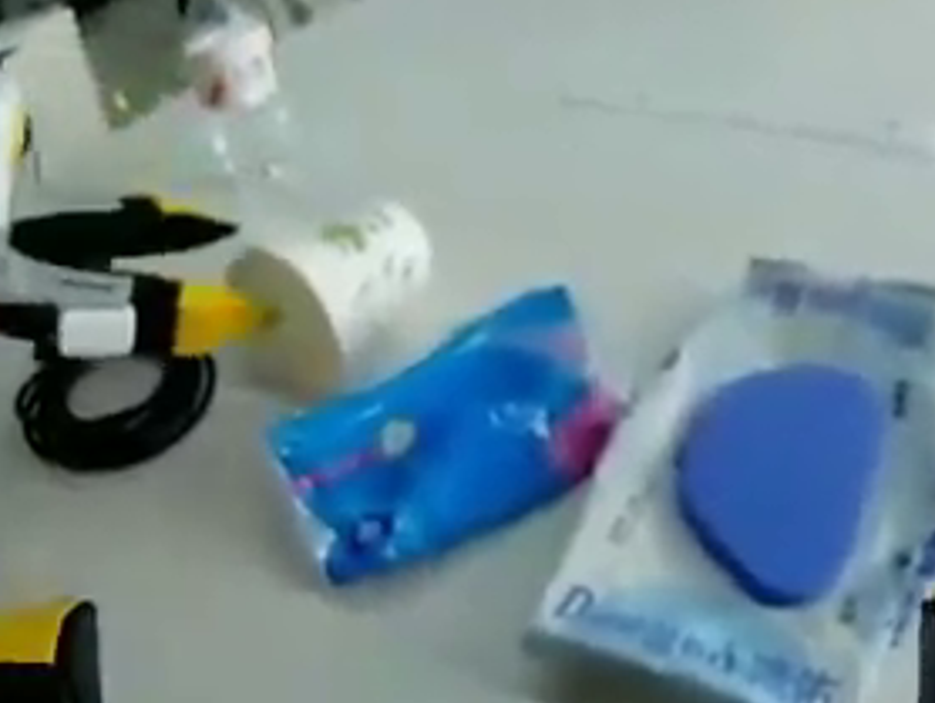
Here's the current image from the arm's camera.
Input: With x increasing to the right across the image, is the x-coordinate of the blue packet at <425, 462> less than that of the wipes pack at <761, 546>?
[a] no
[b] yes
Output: [b]
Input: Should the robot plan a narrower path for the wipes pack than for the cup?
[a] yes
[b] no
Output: [b]
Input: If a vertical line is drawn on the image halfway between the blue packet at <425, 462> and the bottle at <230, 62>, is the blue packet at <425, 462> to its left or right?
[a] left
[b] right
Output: [b]
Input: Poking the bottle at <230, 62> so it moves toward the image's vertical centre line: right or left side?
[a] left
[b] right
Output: [a]
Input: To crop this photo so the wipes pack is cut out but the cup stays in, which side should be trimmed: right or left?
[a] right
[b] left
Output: [a]
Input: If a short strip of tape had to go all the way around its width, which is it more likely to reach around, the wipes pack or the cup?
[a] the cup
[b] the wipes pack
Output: [a]
